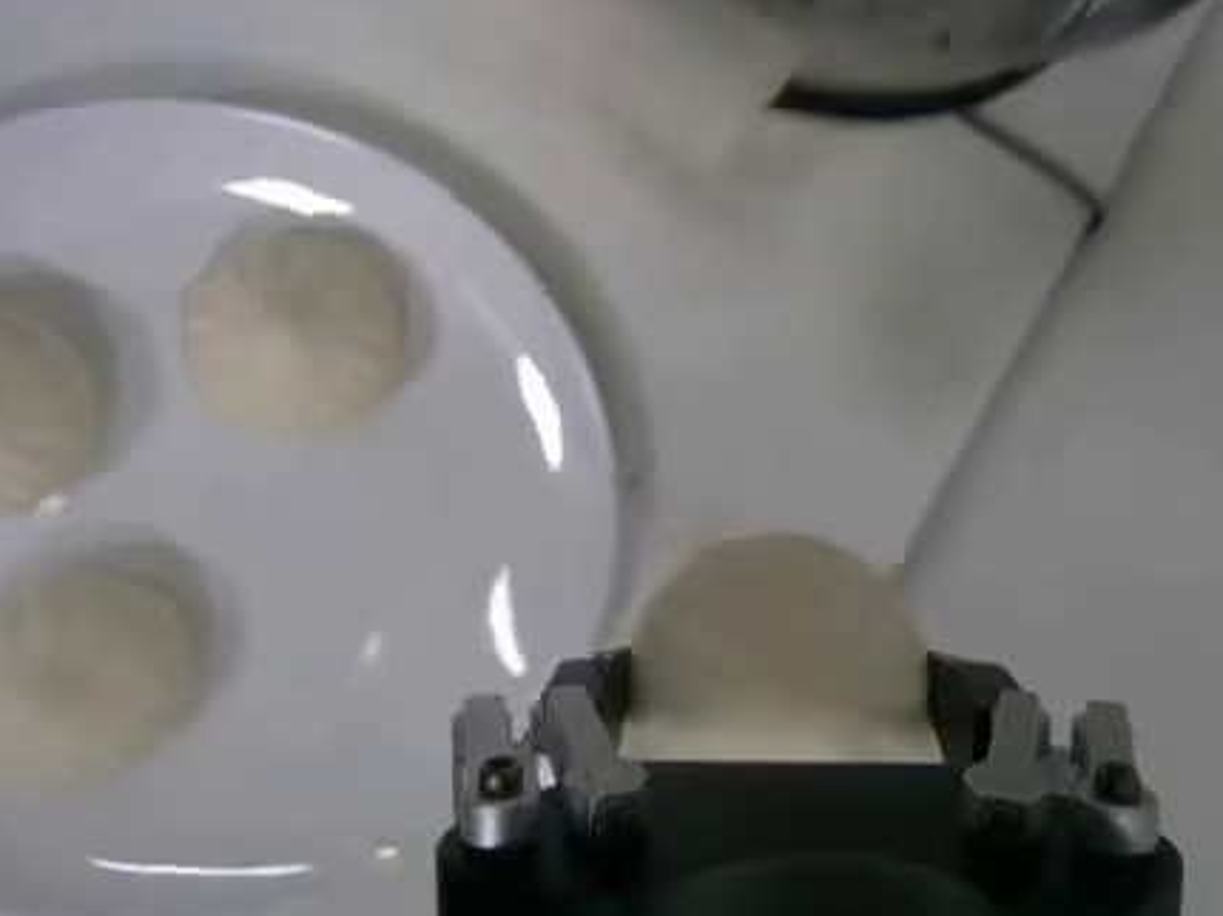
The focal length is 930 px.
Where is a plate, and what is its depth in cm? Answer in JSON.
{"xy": [396, 553], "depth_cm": 42.2}
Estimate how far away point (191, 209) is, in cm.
36.8
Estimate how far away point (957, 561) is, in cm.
49.4
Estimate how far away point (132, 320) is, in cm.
37.2
